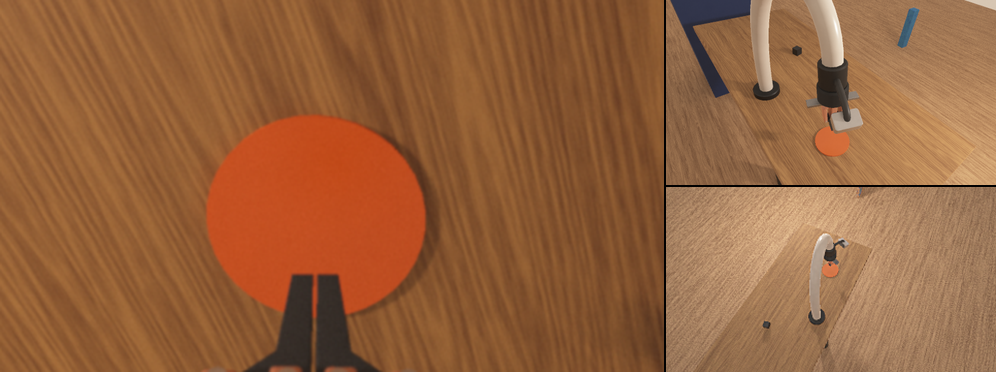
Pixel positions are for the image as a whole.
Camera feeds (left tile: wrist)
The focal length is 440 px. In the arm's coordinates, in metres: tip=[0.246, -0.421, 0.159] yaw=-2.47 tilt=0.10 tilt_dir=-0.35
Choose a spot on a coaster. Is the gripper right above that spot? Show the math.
Coaster: pixel (316, 211)
Spot straight below the gripper: (323, 221)
Offset right in the image ≈ -0.003 m
Offset up in the image ≈ 0.005 m
Image right, in the arm's axes = (cos(yaw), sin(yaw)) = (cos(-2.47), sin(-2.47)) = (-0.783, -0.622)
Image up, in the arm's axes = (-sin(yaw), cos(yaw)) = (0.622, -0.783)
Move = offset right × image right + offset up × image up = -0.003 × (-0.783, -0.622) + 0.005 × (0.622, -0.783) = (0.005, -0.002) m
New position = tip + move = (0.246, -0.421) + (0.005, -0.002) = (0.251, -0.423) m
Length of the move = √(0.005² + (-0.002)²) = 0.005 m
Lined up (within 0.02 m)? 0.005 < 0.02, so yes
